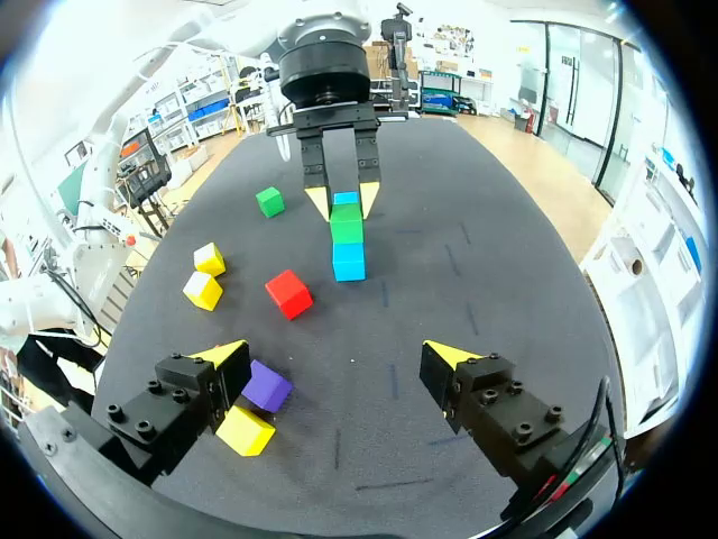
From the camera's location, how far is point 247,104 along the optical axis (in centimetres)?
179.9

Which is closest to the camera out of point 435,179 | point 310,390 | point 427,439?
point 427,439

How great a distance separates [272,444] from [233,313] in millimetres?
142

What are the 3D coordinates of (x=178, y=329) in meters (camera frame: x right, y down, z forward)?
(-0.196, 0.080, 0.224)

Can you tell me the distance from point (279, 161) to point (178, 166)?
9.327 feet

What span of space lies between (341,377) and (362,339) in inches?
1.56

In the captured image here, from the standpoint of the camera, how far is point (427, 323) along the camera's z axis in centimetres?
20.4

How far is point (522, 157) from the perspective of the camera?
2008 mm

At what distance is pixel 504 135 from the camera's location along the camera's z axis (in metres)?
2.489

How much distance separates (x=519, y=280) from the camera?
21.6 centimetres

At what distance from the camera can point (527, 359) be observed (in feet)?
0.519

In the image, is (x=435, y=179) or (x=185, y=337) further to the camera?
(x=435, y=179)

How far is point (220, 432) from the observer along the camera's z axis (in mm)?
125

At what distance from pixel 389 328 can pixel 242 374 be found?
145mm

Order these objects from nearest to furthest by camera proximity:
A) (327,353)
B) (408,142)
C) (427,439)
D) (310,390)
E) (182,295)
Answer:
1. (427,439)
2. (310,390)
3. (327,353)
4. (182,295)
5. (408,142)

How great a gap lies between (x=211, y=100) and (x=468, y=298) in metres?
4.854

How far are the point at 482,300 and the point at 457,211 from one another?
5.70 inches

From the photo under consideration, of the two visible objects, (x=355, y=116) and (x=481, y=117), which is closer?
(x=355, y=116)

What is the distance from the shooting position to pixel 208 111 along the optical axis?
3.102 metres

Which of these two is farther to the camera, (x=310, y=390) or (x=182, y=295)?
(x=182, y=295)

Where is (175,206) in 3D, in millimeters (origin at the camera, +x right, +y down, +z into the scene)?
(-1789, -593, 2004)

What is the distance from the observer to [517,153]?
2080 millimetres

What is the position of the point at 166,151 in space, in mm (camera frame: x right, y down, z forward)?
(-3390, -2117, 3207)
